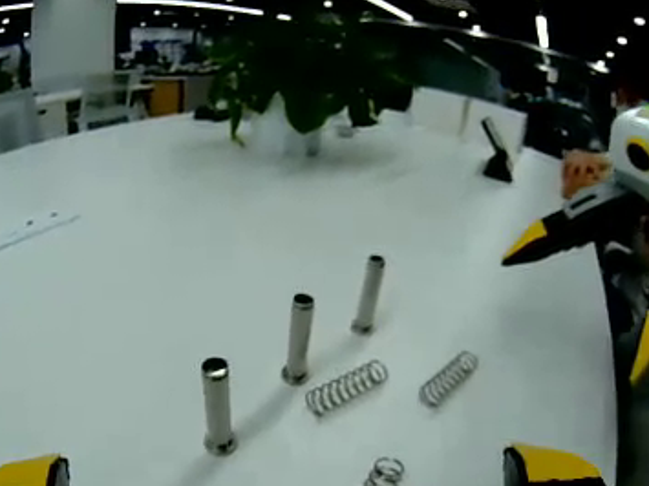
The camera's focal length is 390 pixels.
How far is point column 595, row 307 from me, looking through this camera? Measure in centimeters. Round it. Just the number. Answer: 36
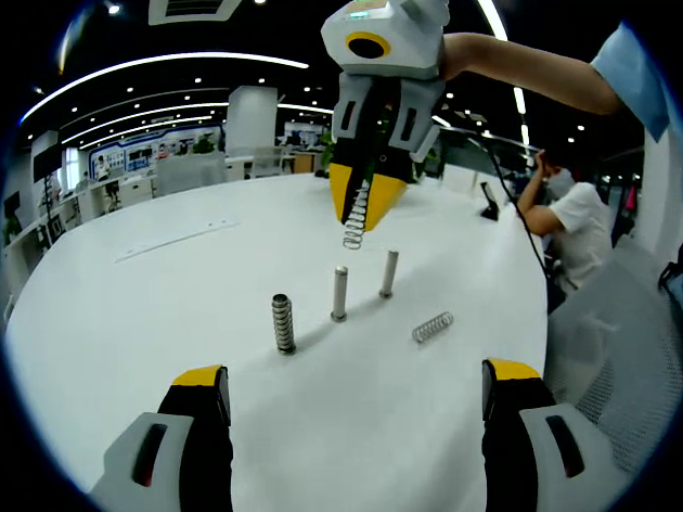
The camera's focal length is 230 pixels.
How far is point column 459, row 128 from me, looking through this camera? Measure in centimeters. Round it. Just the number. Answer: 471
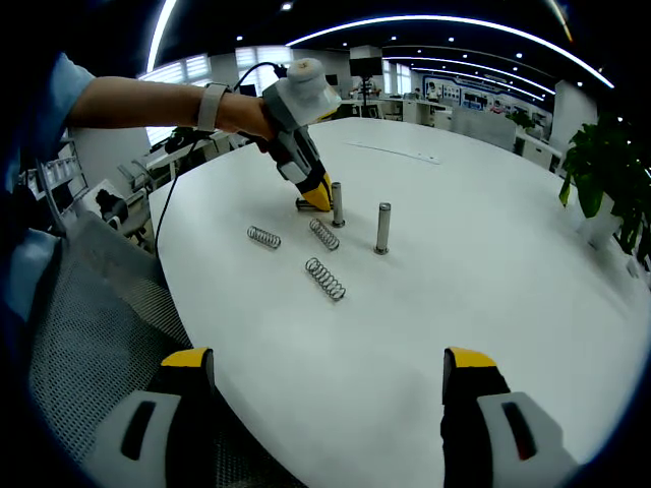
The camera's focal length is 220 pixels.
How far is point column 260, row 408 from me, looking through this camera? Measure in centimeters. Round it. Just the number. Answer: 13
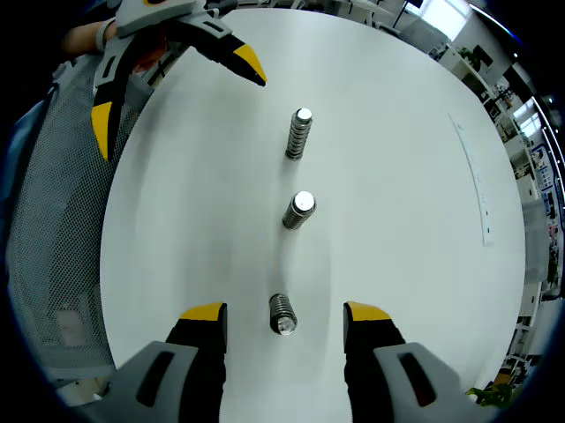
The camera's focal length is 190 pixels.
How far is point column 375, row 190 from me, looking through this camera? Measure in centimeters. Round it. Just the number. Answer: 18
